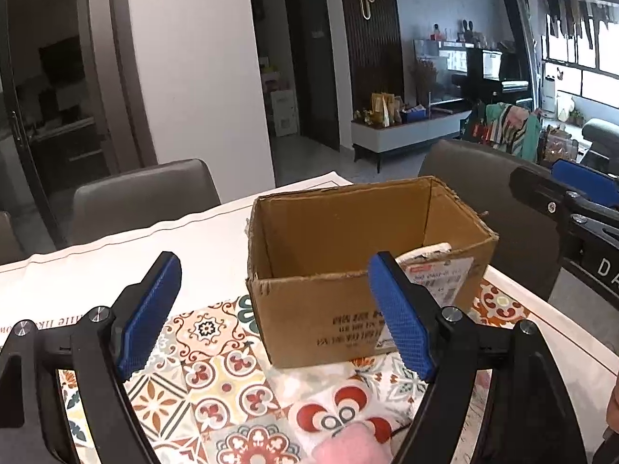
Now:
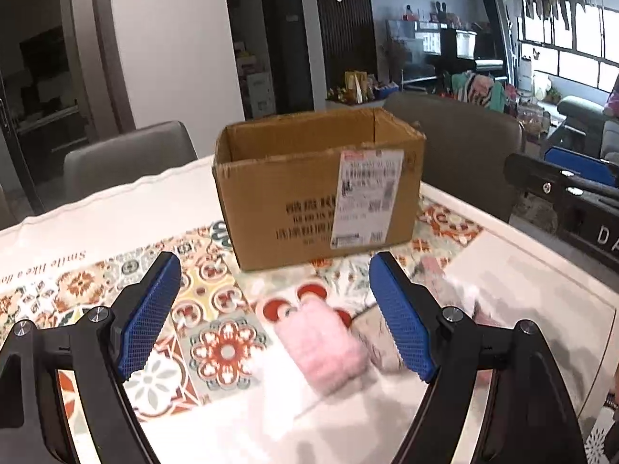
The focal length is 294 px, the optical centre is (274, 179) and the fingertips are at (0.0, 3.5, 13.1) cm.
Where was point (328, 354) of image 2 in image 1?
out of view
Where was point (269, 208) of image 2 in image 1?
[313, 320]
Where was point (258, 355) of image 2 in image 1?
out of view
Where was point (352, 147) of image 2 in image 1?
[421, 260]
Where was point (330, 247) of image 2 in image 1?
[375, 349]
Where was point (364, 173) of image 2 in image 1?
[427, 283]
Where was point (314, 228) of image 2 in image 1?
[361, 335]
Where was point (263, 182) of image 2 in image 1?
[309, 298]
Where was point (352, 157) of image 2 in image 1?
[418, 270]
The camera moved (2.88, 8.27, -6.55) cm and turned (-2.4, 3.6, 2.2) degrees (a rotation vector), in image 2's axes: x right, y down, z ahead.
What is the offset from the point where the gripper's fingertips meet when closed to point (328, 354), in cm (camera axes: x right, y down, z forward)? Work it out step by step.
Same point in image 1: out of view, so can't triangulate
Estimated depth ≈ 18.8 cm
Right of the camera ≈ 4.0 cm
Down from the camera ≈ 13.0 cm
From the fingertips = (right, down, depth) − fingertips = (4.0, 13.0, 18.8) − (0.0, 3.5, 13.1) = (4.0, 9.5, 5.7) cm
Is that point where the fingertips would close? no
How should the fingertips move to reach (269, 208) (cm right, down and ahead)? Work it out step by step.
Same point in image 1: (313, 320)
Lens distortion: too large to triangulate
Estimated depth ≈ 30.7 cm
Right of the camera = (x − centre x) × depth ÷ focal length = (269 − 274) × 30.7 ÷ 294 = -0.5 cm
Down from the camera = (y − centre y) × depth ÷ focal length = (208 − 179) × 30.7 ÷ 294 = 3.0 cm
From the fingertips = (right, down, depth) − fingertips = (-0.5, 3.0, 30.7) − (0.0, 3.5, 13.1) = (-0.5, -0.5, 17.6) cm
Is that point where the fingertips would close? no
